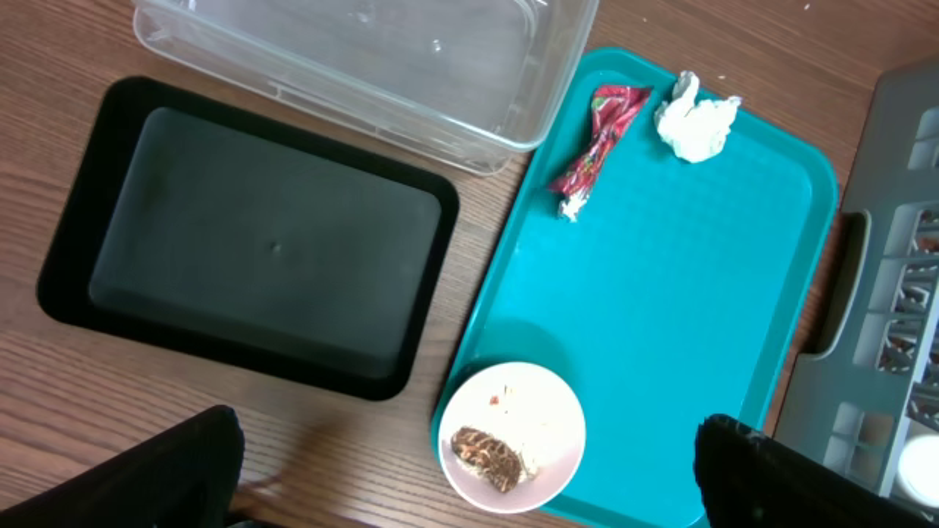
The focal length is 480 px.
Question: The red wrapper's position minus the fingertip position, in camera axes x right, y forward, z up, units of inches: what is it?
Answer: (5.2, 12.8, 7.0)

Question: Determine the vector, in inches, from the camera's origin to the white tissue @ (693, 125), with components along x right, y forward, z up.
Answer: (7.8, 16.7, 4.9)

